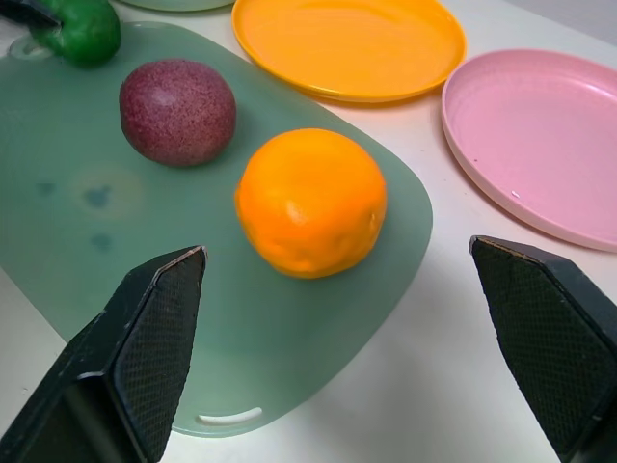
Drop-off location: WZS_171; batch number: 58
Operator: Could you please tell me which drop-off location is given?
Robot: The drop-off location is WZS_171.
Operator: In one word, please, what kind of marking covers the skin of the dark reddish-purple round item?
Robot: Speckles
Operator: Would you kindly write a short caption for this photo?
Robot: Gripper over fruit and colorful plates
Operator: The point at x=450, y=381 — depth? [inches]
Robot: 7.1 inches
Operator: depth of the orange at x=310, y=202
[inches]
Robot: 6.4 inches
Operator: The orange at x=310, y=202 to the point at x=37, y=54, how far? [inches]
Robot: 10.7 inches
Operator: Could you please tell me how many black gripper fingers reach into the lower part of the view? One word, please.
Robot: Two
